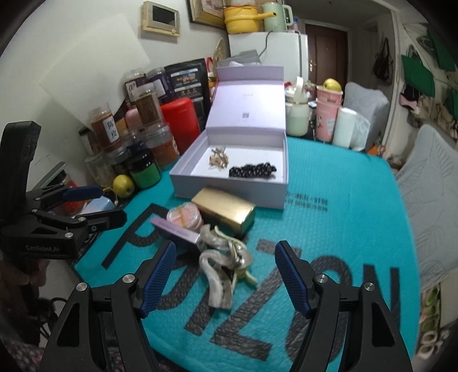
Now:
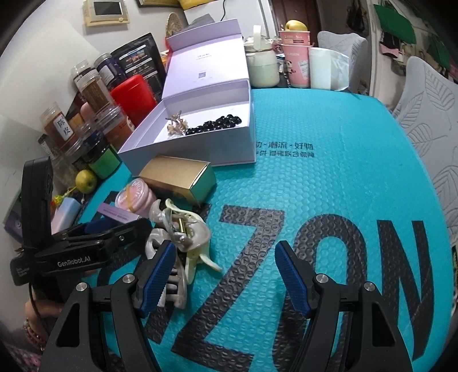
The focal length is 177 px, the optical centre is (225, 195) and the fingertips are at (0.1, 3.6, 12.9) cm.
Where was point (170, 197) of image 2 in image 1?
[217, 224]
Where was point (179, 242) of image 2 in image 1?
[231, 263]
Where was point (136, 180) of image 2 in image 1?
[189, 204]
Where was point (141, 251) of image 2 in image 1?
[189, 263]
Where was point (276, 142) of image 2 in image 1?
[300, 194]
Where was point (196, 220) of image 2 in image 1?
[242, 247]
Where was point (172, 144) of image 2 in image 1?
[222, 181]
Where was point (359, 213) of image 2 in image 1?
[352, 257]
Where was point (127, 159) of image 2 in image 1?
[177, 181]
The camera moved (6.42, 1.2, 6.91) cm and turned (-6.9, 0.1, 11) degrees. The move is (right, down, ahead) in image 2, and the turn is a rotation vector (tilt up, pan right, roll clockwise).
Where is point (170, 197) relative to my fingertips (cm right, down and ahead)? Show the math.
Same point in image 1: (217, 224)
Lens distortion: small
Corrected for the turn = (217, 224) rotated by (6.9, -0.1, -11) degrees = (220, 204)
Parallax in x = 220 − 170 = 50 px
Pixels from centre = 220 − 225 = -5 px
Depth = (focal length × move right − pixels from centre × move ahead) / parallax = (177 × 6.42 − (-5) × 6.91) / 50 = (1136.34 − (-34.55)) / 50 = 1170.89 / 50 = 23.4 cm
Right of the camera ≈ -7.5 cm
Down from the camera ≈ 0.2 cm
Offset = (right, down, depth) − fingertips = (-7.5, 0.2, 23.4) − (0.1, 3.6, 12.9) = (-7.6, -3.4, 10.5) cm
Is that point where the fingertips would close? no
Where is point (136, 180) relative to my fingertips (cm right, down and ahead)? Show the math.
Same point in image 1: (189, 204)
Lens distortion: too large to triangulate
Depth ≈ 22.7 cm
Right of the camera ≈ -12.5 cm
Down from the camera ≈ -2.1 cm
Offset = (right, down, depth) − fingertips = (-12.5, -2.1, 22.7) − (0.1, 3.6, 12.9) = (-12.6, -5.7, 9.8) cm
Is that point where the fingertips would close? no
